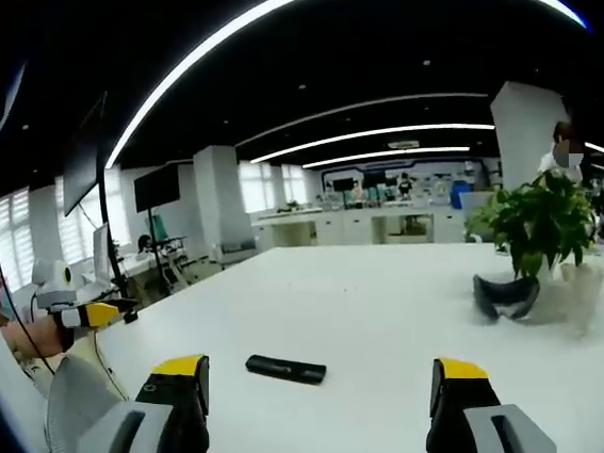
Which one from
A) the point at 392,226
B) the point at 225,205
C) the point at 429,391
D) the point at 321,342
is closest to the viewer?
the point at 429,391

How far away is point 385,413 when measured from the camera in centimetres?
21.5

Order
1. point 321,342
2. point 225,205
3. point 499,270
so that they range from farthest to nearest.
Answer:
point 225,205 > point 499,270 > point 321,342

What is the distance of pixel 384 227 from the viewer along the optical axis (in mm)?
2514

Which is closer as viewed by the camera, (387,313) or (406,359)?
(406,359)

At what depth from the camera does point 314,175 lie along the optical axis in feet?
12.829

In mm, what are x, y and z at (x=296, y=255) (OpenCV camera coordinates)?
(-27, 142, 1110)

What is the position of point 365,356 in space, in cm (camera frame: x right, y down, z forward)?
(11.4, 23.5, 34.8)

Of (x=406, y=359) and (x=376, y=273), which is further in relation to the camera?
(x=376, y=273)

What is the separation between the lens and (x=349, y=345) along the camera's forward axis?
0.388m

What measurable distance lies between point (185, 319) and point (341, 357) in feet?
1.576

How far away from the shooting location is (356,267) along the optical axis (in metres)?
0.824

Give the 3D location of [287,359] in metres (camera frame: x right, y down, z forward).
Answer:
(-0.032, 0.252, 0.376)

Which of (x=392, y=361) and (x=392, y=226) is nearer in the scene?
(x=392, y=361)

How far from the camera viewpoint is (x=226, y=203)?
8.048 feet

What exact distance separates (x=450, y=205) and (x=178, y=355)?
240.8 centimetres

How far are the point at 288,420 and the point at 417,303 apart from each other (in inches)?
16.33

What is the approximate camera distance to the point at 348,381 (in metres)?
0.297

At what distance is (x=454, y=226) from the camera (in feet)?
5.537

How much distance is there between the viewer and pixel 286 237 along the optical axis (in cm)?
256.7

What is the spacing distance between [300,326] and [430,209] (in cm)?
189.6

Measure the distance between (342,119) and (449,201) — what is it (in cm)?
156.3

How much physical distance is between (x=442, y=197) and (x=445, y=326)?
2.052 meters
